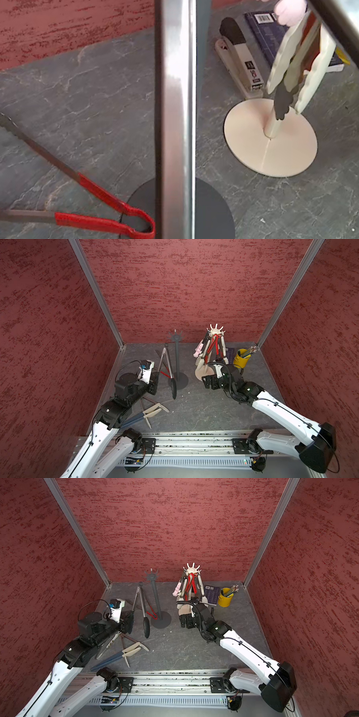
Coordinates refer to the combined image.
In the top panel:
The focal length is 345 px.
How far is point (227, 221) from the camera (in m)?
0.432
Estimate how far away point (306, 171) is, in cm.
48.9
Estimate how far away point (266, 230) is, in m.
0.430
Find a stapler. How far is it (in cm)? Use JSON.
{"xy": [240, 54], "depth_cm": 58.8}
